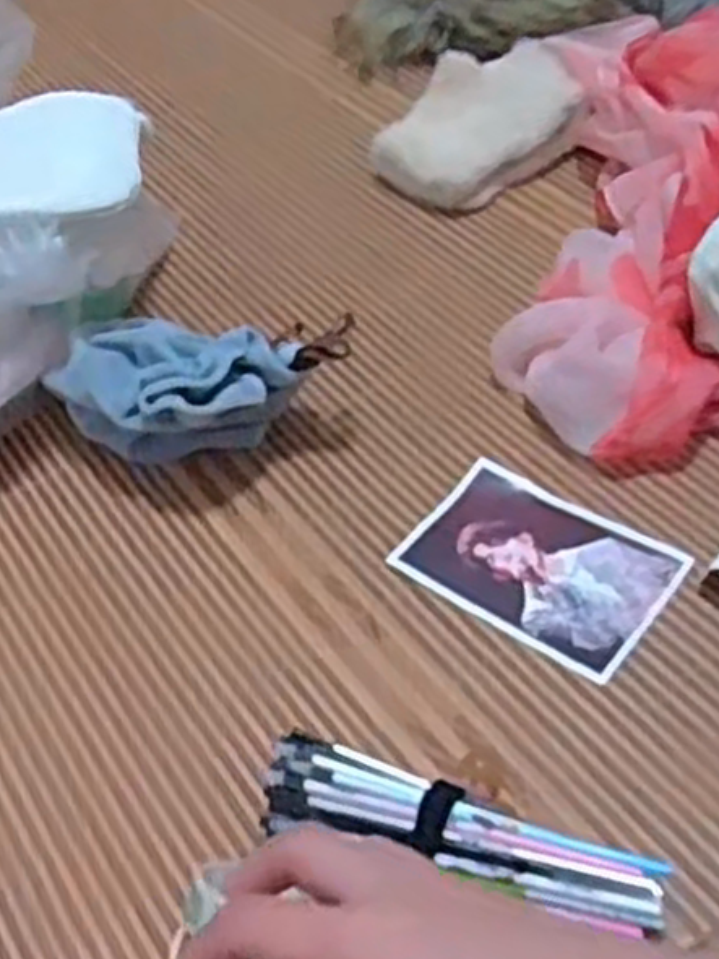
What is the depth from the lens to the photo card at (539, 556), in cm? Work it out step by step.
Edge pixels: (438, 504), (653, 624)
Real span across the view: about 10.4 cm
Span in pixels = sqrt((653 - 438)^2 + (624 - 504)^2) = 246 px
Focal length: about 1220 px
Distance = focal length * real span / span in pixels = 1220 * 10.4 / 246 = 51.6 cm
